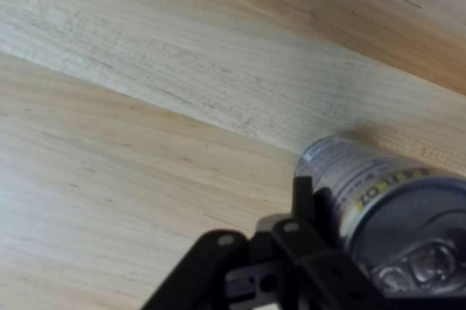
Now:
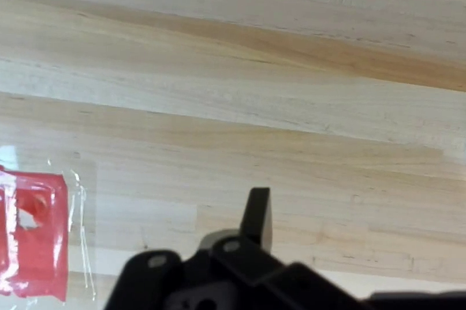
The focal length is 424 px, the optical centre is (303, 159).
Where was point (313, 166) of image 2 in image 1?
[207, 193]
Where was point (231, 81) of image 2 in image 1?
out of view
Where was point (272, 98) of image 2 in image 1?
[149, 42]
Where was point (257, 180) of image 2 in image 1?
[86, 199]
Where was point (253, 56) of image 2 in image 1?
out of view
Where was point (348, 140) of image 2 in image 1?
[282, 155]
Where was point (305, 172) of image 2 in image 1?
[187, 202]
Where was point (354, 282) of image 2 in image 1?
out of view
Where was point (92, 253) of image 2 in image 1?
out of view
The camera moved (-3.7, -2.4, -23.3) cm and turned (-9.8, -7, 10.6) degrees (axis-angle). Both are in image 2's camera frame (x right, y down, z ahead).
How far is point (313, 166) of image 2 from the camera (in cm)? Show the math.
Match in image 1: (207, 193)
Lens distortion: small
Without the rotation = (207, 193) rotated by (9.8, 7, -10.6) degrees = (261, 133)
Shift in x = 261 - 313 = -52 px
Pixels from centre = 261 - 303 = -42 px
Depth = (focal length × move right - pixels from centre × move ahead) / shift = (424 × (-3.7) - (-42) × (-23.3)) / (-52) = (-1568.8 - 978.6) / (-52) = -2547.4 / (-52) = 49.0 cm
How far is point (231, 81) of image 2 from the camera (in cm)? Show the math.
Match in image 1: out of view, so can't triangulate
Depth by eye ≈ 45.6 cm
